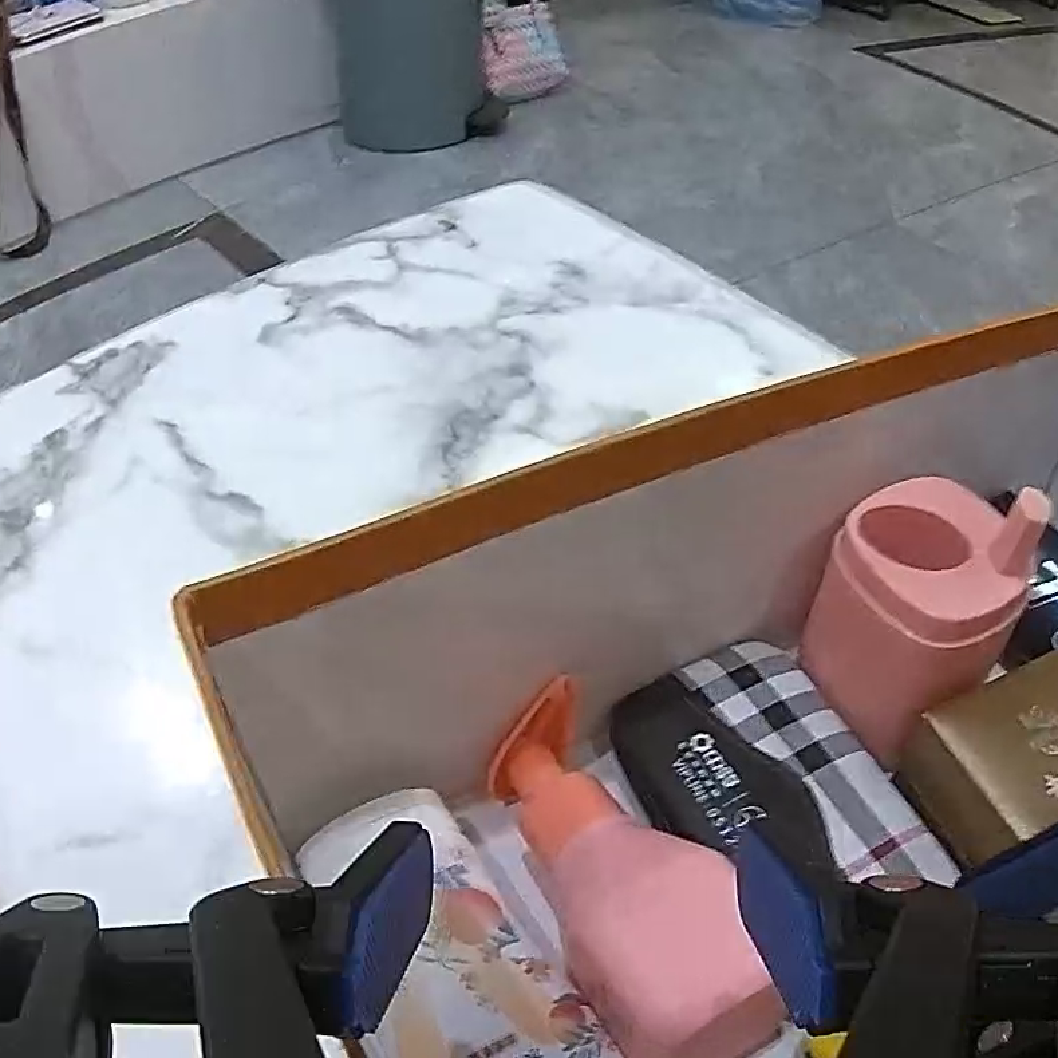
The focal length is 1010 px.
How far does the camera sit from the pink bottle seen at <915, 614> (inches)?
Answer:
Approximately 9.0 in
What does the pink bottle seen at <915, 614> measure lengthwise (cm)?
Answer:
Approximately 7.3 cm
